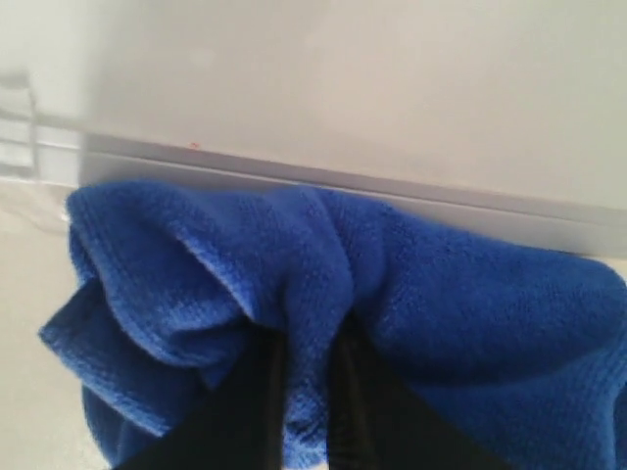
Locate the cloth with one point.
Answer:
[313, 295]

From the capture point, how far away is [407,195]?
139 mm

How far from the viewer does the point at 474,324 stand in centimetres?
13.0

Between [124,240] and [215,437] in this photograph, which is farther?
[124,240]

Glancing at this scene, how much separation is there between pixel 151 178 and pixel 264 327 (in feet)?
0.179

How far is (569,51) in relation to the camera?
0.128m

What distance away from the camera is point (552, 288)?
0.447 ft

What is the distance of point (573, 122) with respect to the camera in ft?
0.443

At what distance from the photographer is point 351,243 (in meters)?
0.131

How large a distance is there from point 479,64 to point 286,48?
0.050 m

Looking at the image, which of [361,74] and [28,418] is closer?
[361,74]

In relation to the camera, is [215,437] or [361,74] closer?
[215,437]

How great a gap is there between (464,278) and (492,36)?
64mm

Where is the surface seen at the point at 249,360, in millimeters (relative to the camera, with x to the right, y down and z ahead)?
(-12, 27, 90)

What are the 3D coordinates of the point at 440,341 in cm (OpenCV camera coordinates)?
(3.4, 3.3, 12.7)

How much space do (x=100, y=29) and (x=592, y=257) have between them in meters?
0.154

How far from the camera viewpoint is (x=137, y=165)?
0.423 ft

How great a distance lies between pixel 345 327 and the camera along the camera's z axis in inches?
4.15
